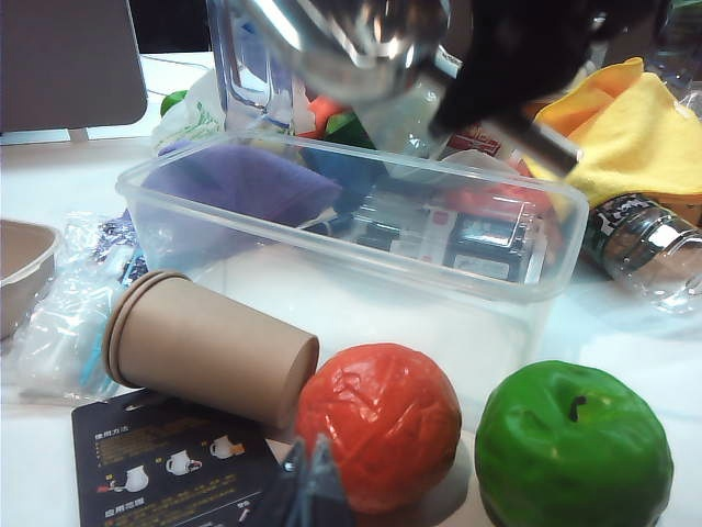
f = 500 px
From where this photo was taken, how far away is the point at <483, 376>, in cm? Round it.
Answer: 27 centimeters
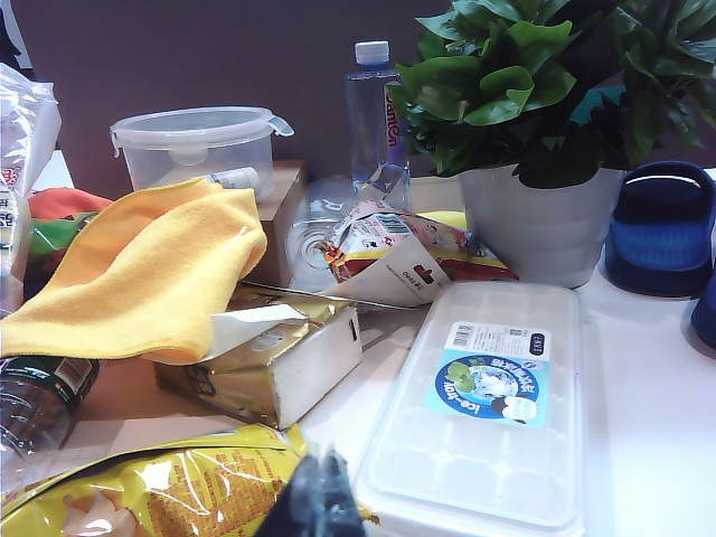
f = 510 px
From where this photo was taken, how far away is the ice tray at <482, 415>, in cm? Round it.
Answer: 30 centimeters
